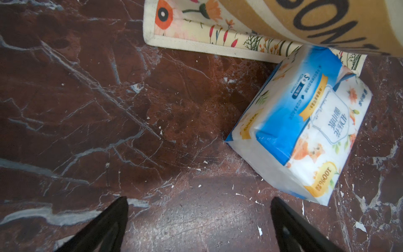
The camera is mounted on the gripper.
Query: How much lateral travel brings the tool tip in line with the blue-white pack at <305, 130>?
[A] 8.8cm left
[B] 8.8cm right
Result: [B] 8.8cm right
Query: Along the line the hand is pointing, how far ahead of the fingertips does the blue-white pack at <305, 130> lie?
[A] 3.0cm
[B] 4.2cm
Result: [B] 4.2cm
